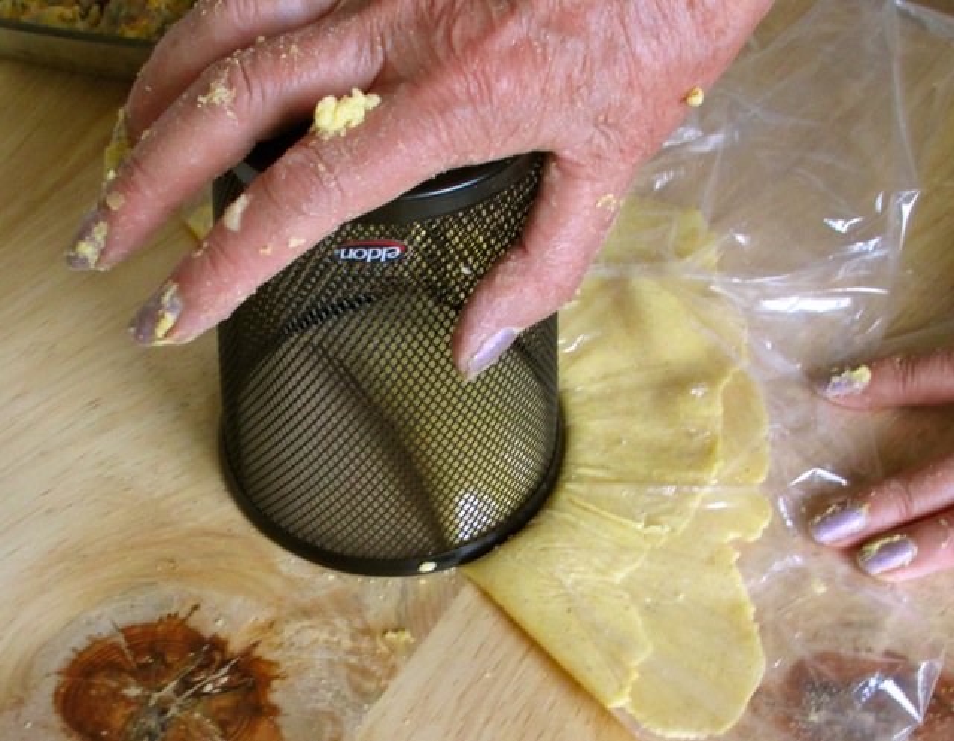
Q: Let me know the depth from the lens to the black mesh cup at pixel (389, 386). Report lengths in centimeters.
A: 42.1 cm
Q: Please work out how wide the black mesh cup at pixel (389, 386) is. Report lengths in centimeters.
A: 8.5 cm
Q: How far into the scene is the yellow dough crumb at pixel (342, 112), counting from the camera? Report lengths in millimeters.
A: 339 mm
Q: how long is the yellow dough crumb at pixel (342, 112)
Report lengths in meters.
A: 0.015 m
